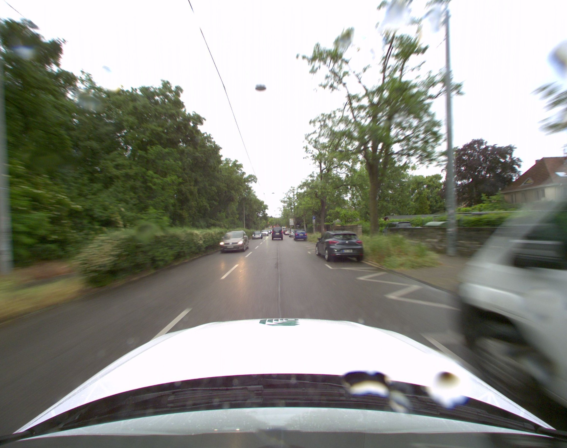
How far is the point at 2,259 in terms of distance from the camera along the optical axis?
8236 millimetres

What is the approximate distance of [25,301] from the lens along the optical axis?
4.70 m

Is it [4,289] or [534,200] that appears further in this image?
[4,289]

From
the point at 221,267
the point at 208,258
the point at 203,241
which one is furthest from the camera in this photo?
the point at 203,241

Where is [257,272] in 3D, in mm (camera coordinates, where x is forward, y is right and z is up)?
(8369, -917, -1688)

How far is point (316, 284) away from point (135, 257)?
637cm

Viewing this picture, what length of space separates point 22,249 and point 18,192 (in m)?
2.31

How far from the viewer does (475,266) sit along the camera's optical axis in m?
2.52

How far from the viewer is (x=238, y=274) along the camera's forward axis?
828 centimetres

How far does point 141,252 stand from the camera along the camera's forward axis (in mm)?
8465

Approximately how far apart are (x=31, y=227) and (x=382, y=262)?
1456cm

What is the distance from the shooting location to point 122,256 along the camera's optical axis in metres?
7.59

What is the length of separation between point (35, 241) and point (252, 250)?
11.5 m

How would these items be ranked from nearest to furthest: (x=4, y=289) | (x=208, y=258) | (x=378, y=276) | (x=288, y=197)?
(x=4, y=289), (x=378, y=276), (x=208, y=258), (x=288, y=197)

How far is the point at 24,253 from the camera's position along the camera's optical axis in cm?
947

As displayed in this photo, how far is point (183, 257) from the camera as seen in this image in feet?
43.5

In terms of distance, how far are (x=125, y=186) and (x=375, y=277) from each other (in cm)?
2006

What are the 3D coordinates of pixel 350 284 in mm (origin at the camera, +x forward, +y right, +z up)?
(6496, 1796, -1622)

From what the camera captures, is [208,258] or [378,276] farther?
[208,258]

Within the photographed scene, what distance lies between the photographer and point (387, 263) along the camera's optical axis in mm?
9466

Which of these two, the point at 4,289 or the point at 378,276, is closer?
the point at 4,289

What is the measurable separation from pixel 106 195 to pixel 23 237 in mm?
8692

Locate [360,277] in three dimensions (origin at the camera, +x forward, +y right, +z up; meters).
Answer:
(7.56, 2.40, -1.64)
